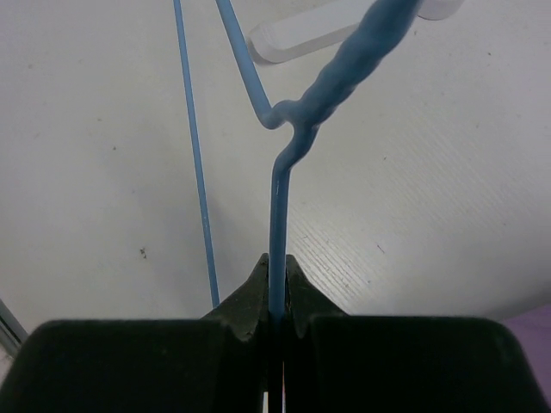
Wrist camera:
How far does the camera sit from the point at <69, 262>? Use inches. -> 11.4 inches
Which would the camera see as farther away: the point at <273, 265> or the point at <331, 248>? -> the point at <331, 248>
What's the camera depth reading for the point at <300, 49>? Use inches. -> 12.0 inches
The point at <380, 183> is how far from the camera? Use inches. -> 11.8 inches
